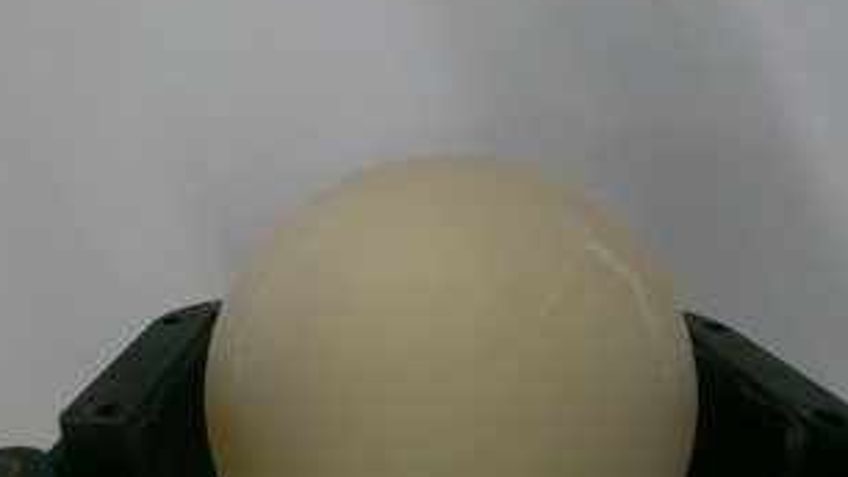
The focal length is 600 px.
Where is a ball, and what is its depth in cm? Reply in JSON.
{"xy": [453, 378], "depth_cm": 6.8}
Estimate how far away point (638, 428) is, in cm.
7.2
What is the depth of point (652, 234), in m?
0.121
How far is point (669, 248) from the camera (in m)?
0.121
